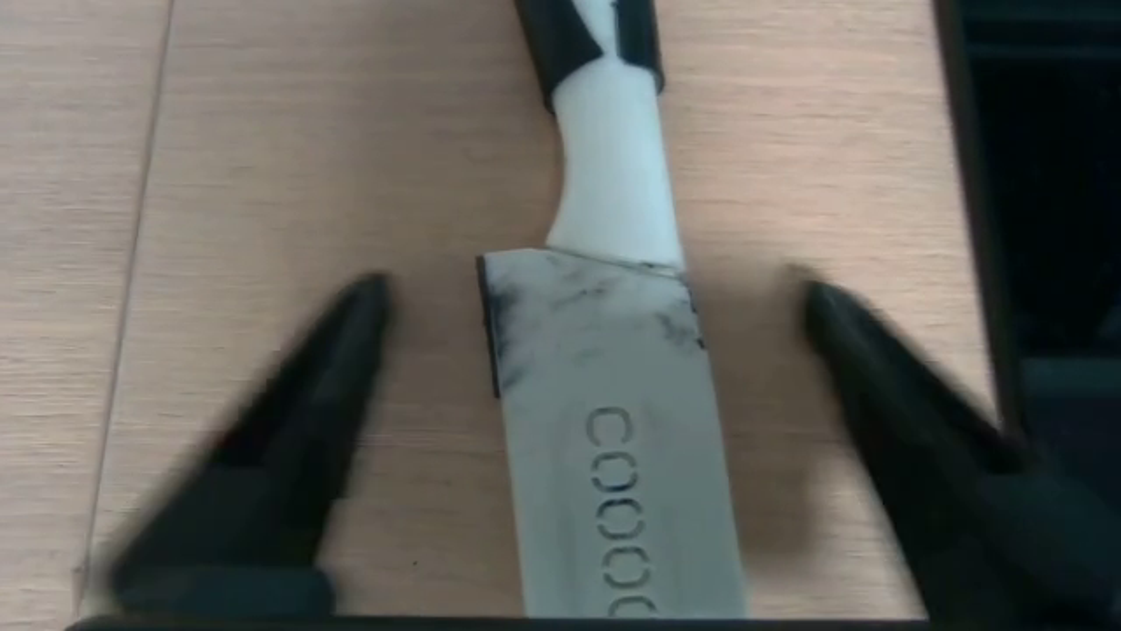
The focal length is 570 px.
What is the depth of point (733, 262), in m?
0.15
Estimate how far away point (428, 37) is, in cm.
16.3
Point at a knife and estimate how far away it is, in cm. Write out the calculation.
Location: (603, 404)
Endpoints: (487, 329), (692, 300)
Apparent size = sqrt((692 - 487)**2 + (329 - 300)**2) = 207 px
True size ~ 4.7 cm
Distance = focal length * true size / apparent size = 570 * 4.7 / 207 = 12.9 cm
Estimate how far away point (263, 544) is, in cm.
7.2
